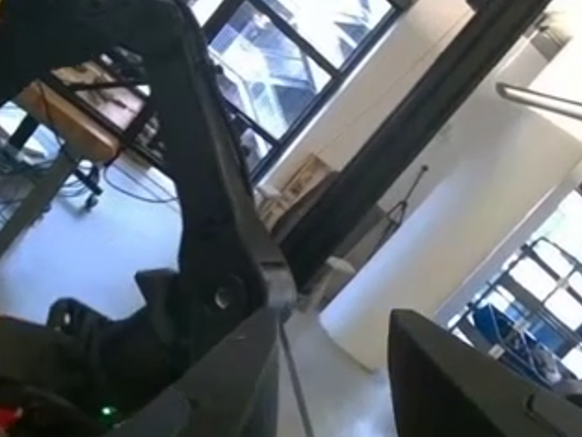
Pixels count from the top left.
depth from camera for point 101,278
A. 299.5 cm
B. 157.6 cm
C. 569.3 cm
A
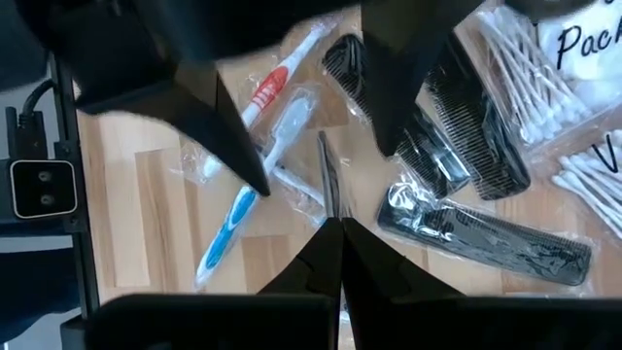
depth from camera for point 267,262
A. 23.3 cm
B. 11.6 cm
A
